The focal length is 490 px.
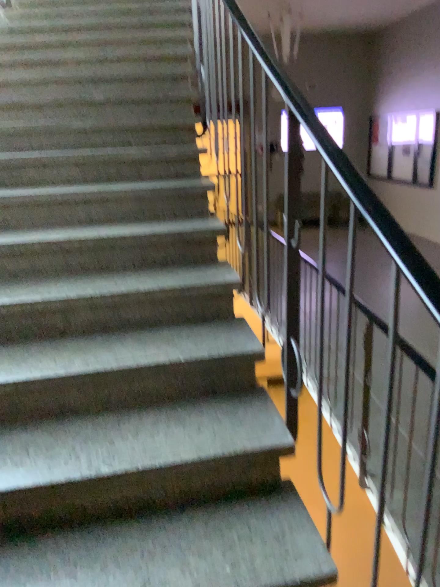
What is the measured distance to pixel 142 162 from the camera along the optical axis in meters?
2.65

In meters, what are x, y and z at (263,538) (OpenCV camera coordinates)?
(0.12, 0.65, 1.26)

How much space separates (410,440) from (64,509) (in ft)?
4.63

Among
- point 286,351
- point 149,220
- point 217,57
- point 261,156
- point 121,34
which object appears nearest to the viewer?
point 286,351

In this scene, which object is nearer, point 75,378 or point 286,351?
point 286,351

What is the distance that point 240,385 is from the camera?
1671 mm

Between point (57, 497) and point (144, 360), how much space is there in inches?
19.6

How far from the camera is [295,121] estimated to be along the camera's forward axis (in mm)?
1275

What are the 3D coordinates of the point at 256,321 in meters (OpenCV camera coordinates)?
(0.14, 0.12, 1.74)

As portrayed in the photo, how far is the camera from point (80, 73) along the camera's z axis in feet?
11.1

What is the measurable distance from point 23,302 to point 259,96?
107cm

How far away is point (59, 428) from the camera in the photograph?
1501 millimetres

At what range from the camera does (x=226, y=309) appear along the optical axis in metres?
1.90

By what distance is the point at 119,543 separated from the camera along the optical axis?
4.14ft

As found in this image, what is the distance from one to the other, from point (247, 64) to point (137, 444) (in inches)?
50.0

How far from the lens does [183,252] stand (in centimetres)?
221

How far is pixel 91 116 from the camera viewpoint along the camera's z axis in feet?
9.51

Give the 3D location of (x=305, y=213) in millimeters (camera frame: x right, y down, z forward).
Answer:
(225, -193, 1273)

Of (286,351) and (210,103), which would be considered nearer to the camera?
(286,351)

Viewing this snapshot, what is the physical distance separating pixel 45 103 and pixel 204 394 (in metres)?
2.27

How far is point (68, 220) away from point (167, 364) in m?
1.04

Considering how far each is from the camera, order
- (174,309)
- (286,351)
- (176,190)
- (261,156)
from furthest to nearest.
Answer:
1. (176,190)
2. (174,309)
3. (261,156)
4. (286,351)

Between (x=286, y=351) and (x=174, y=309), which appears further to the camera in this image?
(x=174, y=309)
